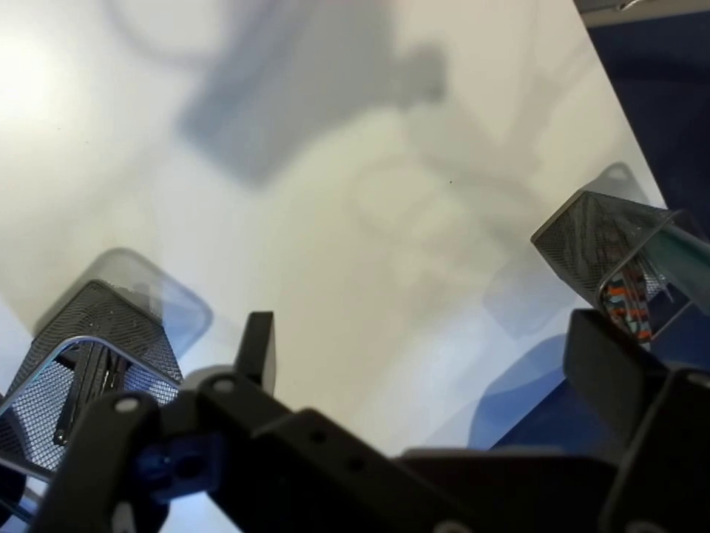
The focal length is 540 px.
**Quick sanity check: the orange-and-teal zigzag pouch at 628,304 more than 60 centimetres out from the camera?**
nope

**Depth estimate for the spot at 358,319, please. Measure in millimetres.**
485 millimetres

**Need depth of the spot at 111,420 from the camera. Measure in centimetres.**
10.0 centimetres

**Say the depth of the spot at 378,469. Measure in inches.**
3.3 inches

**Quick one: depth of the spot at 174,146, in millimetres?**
368 millimetres

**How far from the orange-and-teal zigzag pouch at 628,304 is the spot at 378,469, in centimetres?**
40.6 centimetres

